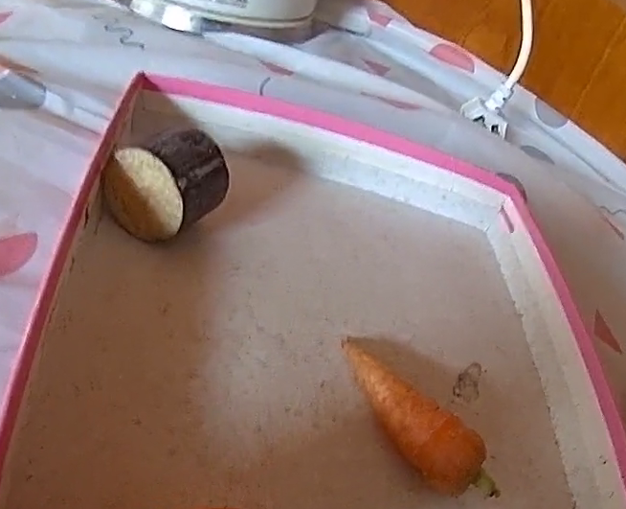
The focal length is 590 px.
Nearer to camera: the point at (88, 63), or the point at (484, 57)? point at (88, 63)
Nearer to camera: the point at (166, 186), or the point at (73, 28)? point at (166, 186)
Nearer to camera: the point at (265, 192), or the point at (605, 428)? point at (605, 428)
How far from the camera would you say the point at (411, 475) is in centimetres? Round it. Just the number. 17
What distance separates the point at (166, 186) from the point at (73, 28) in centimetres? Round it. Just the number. 20
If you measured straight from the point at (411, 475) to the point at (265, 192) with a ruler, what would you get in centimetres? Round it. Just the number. 13
